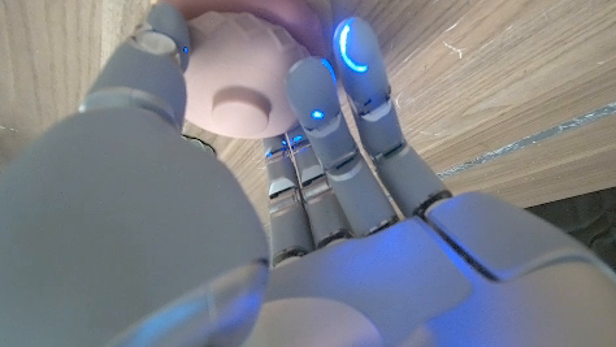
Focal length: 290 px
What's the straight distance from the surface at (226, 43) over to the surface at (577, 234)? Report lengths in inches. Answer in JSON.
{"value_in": 22.0}

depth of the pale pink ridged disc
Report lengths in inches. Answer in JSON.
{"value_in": 4.7}

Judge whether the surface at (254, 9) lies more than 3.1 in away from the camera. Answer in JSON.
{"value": true}

